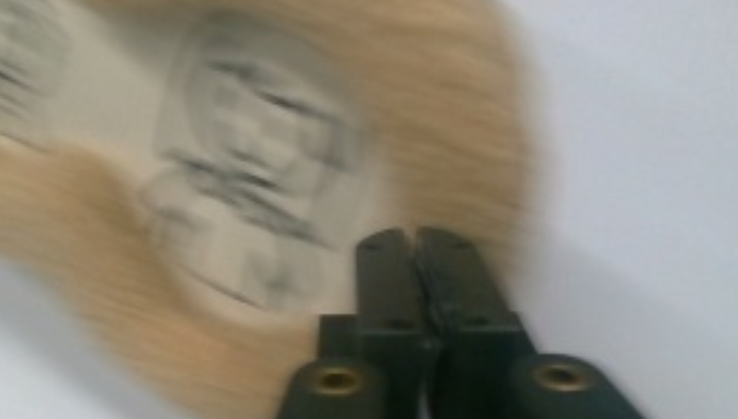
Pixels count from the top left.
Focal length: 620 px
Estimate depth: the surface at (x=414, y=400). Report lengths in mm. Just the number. 79
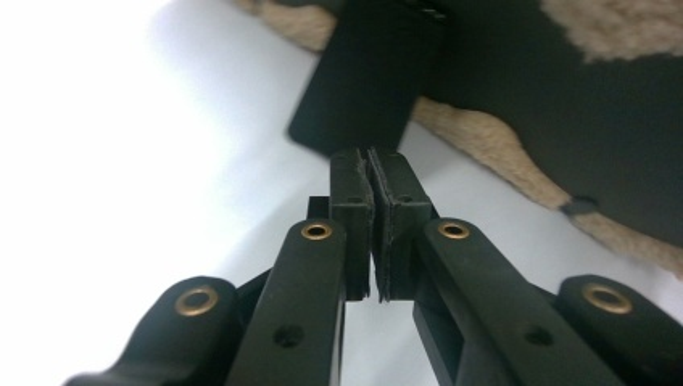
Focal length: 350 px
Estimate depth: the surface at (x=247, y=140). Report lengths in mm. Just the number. 160
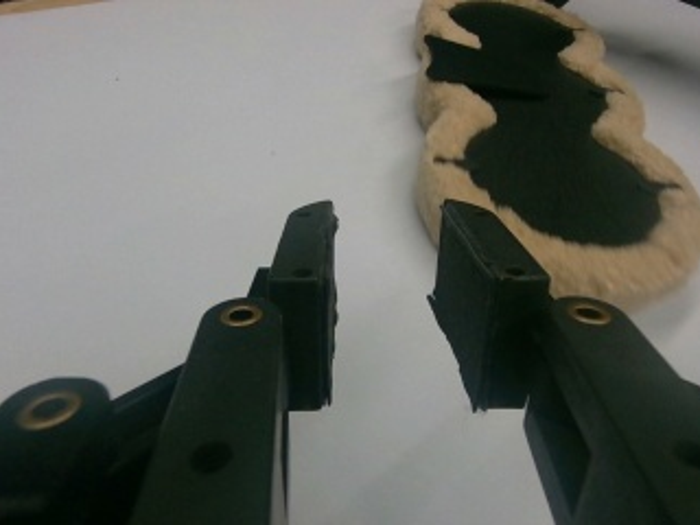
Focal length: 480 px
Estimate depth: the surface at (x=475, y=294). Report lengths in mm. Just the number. 87
